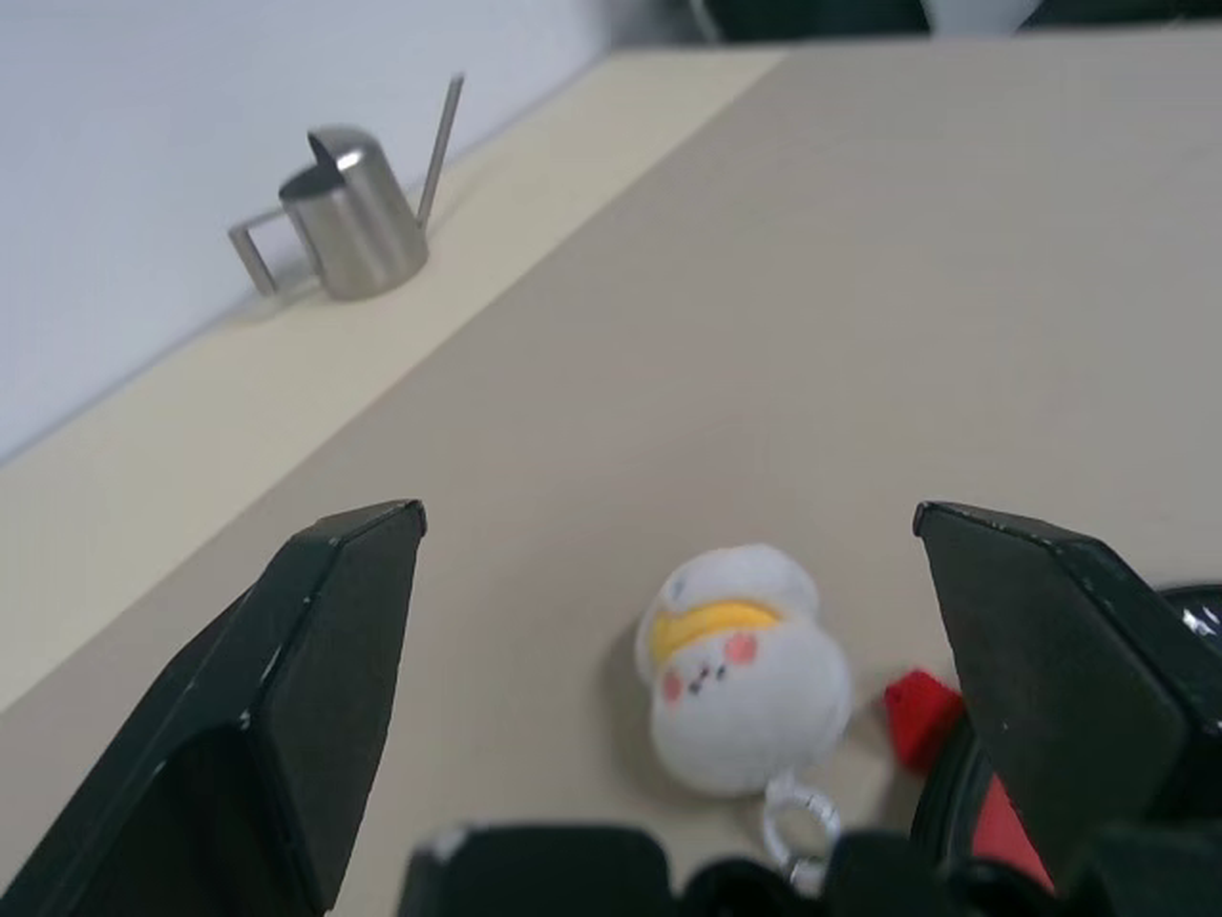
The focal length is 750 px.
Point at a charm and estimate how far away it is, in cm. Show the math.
Position in the image: (743, 669)
Endpoints: (652, 741), (850, 699)
Size in pixels = √((850 − 652)² + (741 − 699)²) = 202 px
Physical size ≈ 5.5 cm
Depth = focal length × physical size / size in pixels = 750 × 5.5 / 202 = 20.4 cm
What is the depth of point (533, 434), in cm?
37.3
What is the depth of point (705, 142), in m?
0.585
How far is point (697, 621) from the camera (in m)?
0.220
